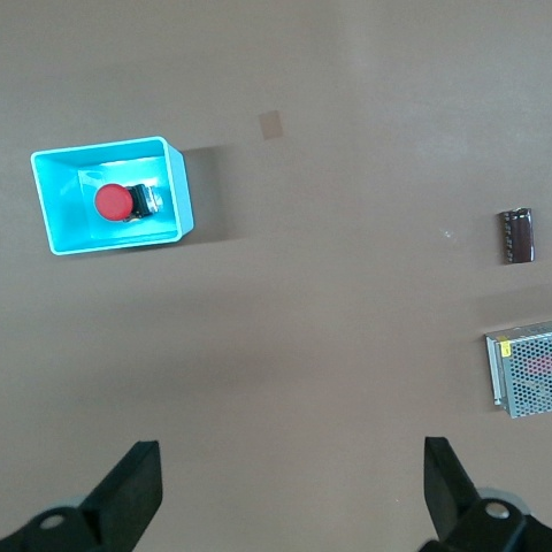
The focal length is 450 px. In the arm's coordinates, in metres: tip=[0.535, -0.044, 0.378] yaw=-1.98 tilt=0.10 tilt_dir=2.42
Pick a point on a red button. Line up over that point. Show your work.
Red button: at (114, 201)
Where the gripper would land: (324, 273)
Gap right in the picture ≈ -0.214 m
Gap up in the picture ≈ 0.093 m
Picture right, in the arm's axes = (cos(yaw), sin(yaw)) = (cos(-1.98), sin(-1.98)) = (-0.398, -0.917)
Picture up, in the arm's axes = (-sin(yaw), cos(yaw)) = (0.917, -0.398)
Move = gap right × picture right + gap up × picture up = -0.214 × (-0.398, -0.917) + 0.093 × (0.917, -0.398) = (0.170, 0.159) m
Goal = tip + move = (0.535, -0.044) + (0.170, 0.159) = (0.705, 0.115) m
Distance to move = √(0.170² + 0.159²) = 0.233 m
Lined up before moving (within 0.02 m)? 0.233 ≥ 0.02, so no
